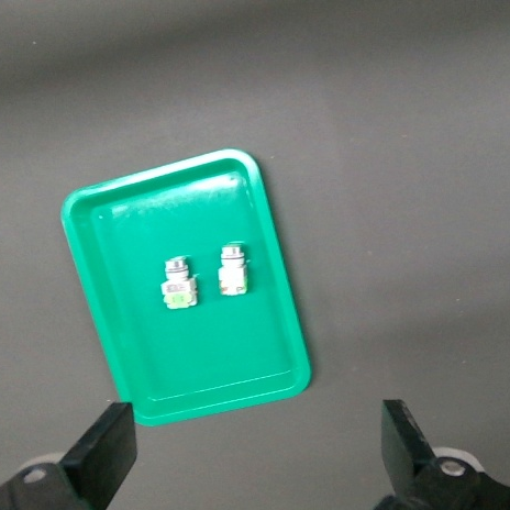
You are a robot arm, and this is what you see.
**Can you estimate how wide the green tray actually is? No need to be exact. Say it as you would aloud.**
Two hundred sixty-four millimetres

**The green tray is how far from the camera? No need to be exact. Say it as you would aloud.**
Five hundred ninety-one millimetres

